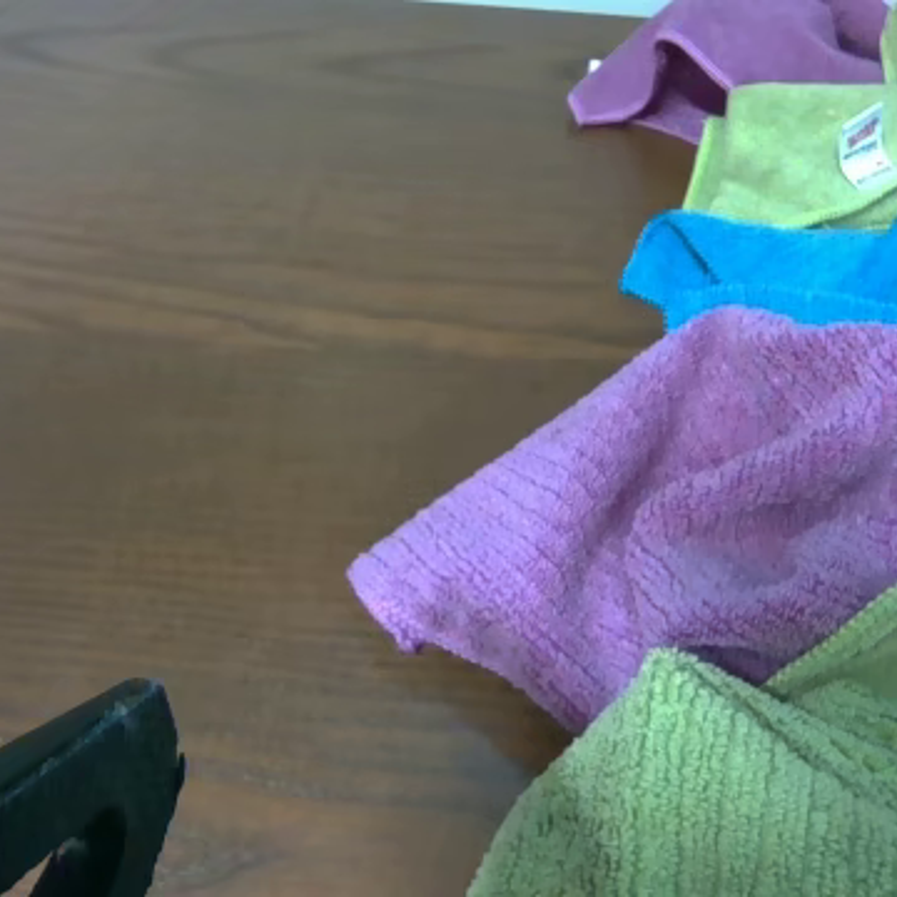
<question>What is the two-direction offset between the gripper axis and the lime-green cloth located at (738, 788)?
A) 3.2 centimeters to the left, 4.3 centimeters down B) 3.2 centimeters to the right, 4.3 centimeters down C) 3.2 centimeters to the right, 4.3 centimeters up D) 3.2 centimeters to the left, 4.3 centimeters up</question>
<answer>B</answer>
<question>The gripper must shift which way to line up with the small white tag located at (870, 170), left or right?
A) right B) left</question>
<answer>A</answer>
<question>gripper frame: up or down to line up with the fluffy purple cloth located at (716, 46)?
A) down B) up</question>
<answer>B</answer>
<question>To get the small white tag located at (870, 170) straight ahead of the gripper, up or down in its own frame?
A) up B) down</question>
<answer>A</answer>
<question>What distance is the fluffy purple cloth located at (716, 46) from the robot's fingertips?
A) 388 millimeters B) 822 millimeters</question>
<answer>A</answer>
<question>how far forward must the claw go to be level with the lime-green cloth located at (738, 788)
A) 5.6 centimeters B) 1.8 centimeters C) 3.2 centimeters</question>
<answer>C</answer>
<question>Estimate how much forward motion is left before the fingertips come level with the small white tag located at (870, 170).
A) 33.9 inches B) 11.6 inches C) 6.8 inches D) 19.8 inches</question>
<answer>B</answer>
